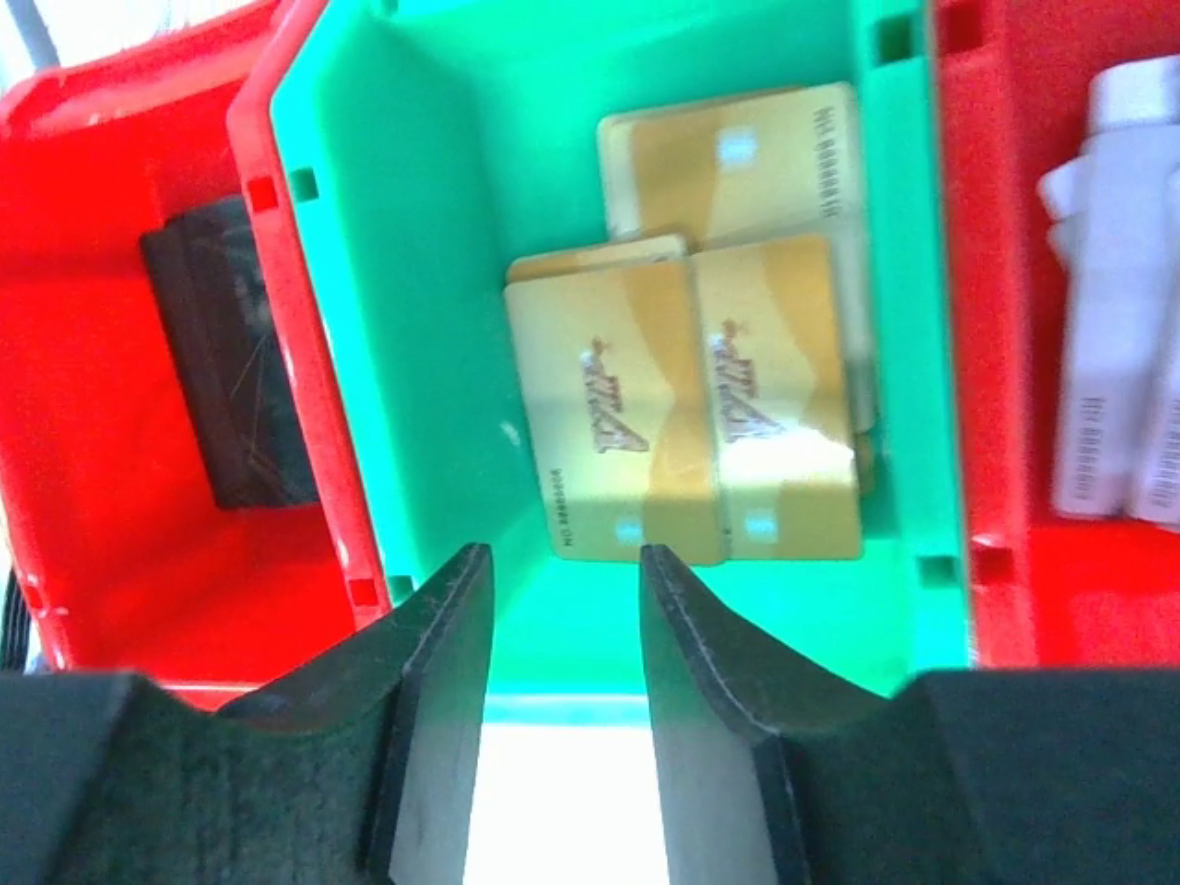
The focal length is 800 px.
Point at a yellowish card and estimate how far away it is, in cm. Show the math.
Position in the image: (607, 345)
Edges: (532, 436), (707, 407)
Span in the image = √((707 − 532)² + (436 − 407)²) = 177 px
Real span ≈ 5.2 cm
Depth = focal length × real span ÷ span in the image = 800 × 5.2 ÷ 177 = 23.5 cm
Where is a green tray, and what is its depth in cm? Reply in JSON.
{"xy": [443, 96], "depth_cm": 20.1}
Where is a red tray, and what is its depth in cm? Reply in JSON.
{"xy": [1096, 590], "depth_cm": 17.7}
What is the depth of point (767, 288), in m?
0.198
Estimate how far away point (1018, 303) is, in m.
0.129
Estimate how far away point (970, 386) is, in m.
0.133
